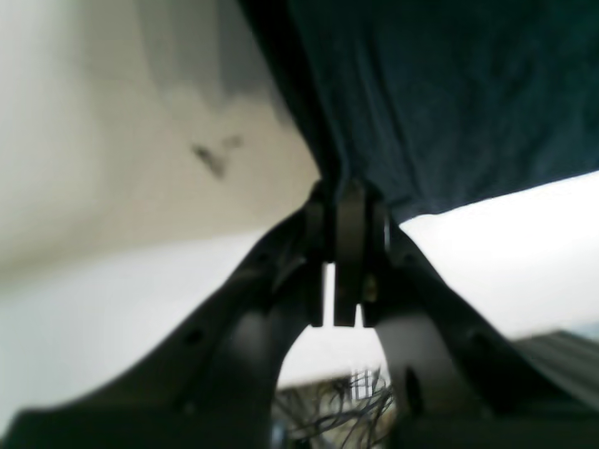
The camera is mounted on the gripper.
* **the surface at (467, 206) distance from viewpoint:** 15.1 centimetres
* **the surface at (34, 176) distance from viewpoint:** 12.4 centimetres
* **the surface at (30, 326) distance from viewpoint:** 12.8 centimetres
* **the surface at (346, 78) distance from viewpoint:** 12.4 centimetres
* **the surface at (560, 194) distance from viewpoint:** 16.4 centimetres
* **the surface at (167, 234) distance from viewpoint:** 13.1 centimetres
